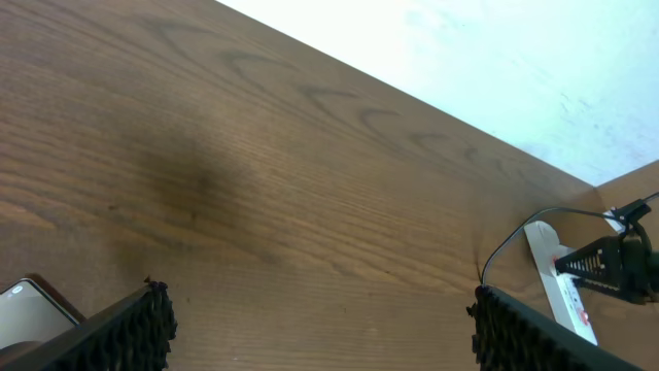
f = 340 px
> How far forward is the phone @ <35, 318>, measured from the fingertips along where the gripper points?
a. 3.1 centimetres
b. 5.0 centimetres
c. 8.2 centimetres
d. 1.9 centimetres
c
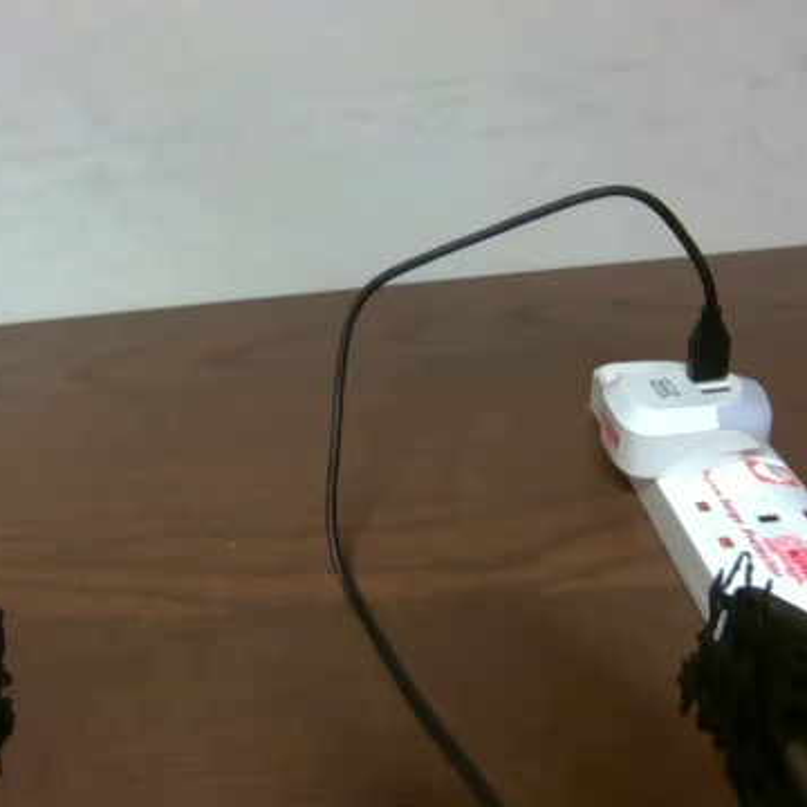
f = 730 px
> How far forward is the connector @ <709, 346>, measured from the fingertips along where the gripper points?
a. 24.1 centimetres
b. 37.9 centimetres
a
